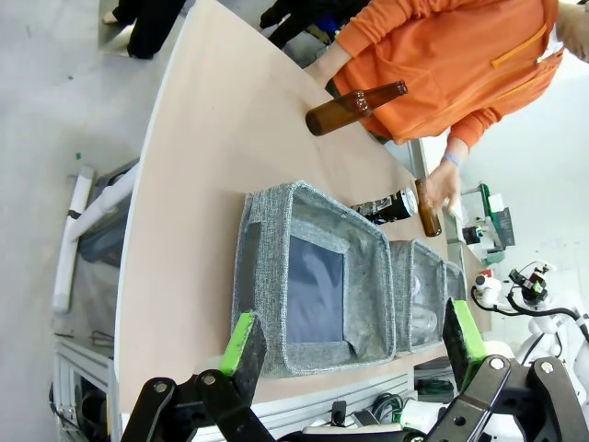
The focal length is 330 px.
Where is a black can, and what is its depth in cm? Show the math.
Pixel: (399, 206)
Edges: (382, 198), (390, 222)
Size in the image = √((390 − 382)² + (222 − 198)²) = 25 px
Physical size ≈ 4.6 cm
Depth = focal length × physical size / size in the image = 330 × 4.6 / 25 = 60.7 cm
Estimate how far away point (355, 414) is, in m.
0.767
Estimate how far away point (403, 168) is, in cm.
101.7
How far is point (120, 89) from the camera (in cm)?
119.1
